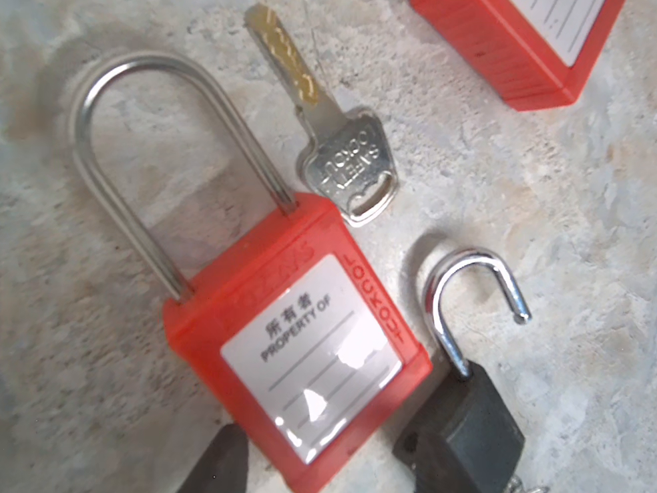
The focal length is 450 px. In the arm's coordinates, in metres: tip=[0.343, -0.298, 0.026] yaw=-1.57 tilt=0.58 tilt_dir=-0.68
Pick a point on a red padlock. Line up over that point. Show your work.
Red padlock: pixel (286, 326)
Going straight down, the gripper lands at: (324, 447)
Offset right in the image: about -0.009 m
Offset up in the image: about 0.026 m
Image right, in the arm's axes = (cos(yaw), sin(yaw)) = (cos(-1.57), sin(-1.57)) = (0.001, -1.000)
Image up, in the arm's axes = (-sin(yaw), cos(yaw)) = (1.000, 0.001)
Move = offset right * image right + offset up * image up = -0.009 * (0.001, -1.000) + 0.026 * (1.000, 0.001) = (0.026, 0.009) m
Target = tip + move = (0.343, -0.298) + (0.026, 0.009) = (0.369, -0.289) m
Length of the move = sqrt(0.026^2 + 0.009^2) = 0.028 m
Lined up already (within 0.02 m)? 0.028 >= 0.02, so no
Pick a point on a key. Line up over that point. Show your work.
Key: pixel (344, 165)
Going straight down, the gripper lands at: (324, 447)
Offset right in the image: about 0.011 m
Offset up in the image: about 0.055 m
Image right, in the arm's axes = (cos(yaw), sin(yaw)) = (cos(-1.57), sin(-1.57)) = (0.001, -1.000)
Image up, in the arm's axes = (-sin(yaw), cos(yaw)) = (1.000, 0.001)
Move = offset right * image right + offset up * image up = 0.011 * (0.001, -1.000) + 0.055 * (1.000, 0.001) = (0.055, -0.011) m
Target = tip + move = (0.343, -0.298) + (0.055, -0.011) = (0.398, -0.309) m
Length of the move = sqrt(0.055^2 + (-0.011)^2) = 0.056 m
Lined up already (within 0.02 m)? 0.056 >= 0.02, so no
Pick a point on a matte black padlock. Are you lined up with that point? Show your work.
Matte black padlock: pixel (465, 412)
Going straight down, the gripper lands at: (324, 447)
Offset right in the image: about 0.041 m
Offset up in the image: about -0.004 m
Image right, in the arm's axes = (cos(yaw), sin(yaw)) = (cos(-1.57), sin(-1.57)) = (0.001, -1.000)
Image up, in the arm's axes = (-sin(yaw), cos(yaw)) = (1.000, 0.001)
Move = offset right * image right + offset up * image up = 0.041 * (0.001, -1.000) + (-0.004) * (1.000, 0.001) = (-0.004, -0.041) m
Target = tip + move = (0.343, -0.298) + (-0.004, -0.041) = (0.339, -0.339) m
Length of the move = sqrt((-0.004)^2 + (-0.041)^2) = 0.041 m
Lined up (within 0.02 m)? 0.041 >= 0.02, so no
